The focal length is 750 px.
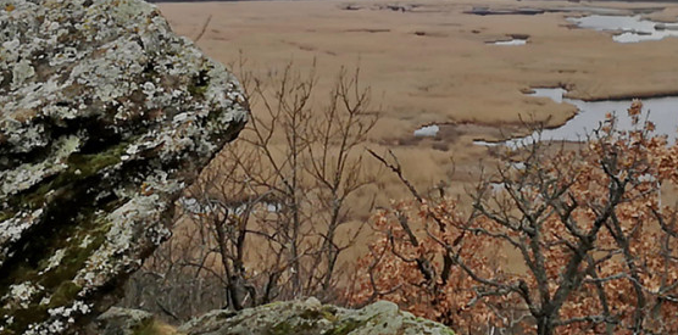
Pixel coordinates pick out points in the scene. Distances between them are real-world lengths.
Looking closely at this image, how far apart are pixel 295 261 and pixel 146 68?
9.38 meters

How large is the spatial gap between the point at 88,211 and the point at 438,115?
4770cm

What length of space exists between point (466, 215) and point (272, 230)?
22.0 feet

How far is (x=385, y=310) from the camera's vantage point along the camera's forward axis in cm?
743

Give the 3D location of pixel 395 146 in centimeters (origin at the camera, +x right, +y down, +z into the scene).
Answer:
(336, -124, 4414)

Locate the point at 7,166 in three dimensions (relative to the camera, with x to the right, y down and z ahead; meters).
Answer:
(-2.56, -0.02, 5.94)

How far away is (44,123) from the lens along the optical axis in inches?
236

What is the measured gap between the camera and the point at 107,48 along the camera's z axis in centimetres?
652

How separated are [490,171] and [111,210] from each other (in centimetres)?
3315

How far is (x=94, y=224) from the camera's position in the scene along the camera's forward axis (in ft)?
18.8

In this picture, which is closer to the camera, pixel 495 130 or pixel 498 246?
pixel 498 246

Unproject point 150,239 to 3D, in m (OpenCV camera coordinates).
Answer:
(-1.41, 0.54, 5.75)

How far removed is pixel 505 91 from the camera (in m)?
59.2

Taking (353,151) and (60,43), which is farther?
(353,151)

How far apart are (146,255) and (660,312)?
12.9 m

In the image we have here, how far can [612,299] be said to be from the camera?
18.7m

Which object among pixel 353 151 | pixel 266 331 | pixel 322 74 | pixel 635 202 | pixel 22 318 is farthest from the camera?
pixel 322 74

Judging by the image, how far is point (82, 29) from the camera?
22.1ft

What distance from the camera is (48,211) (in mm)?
5651

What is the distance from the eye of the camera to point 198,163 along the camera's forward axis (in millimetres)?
6147

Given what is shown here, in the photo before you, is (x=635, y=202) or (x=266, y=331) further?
(x=635, y=202)

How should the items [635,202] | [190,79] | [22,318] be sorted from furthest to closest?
[635,202] → [190,79] → [22,318]

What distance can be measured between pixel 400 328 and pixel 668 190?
1242 inches
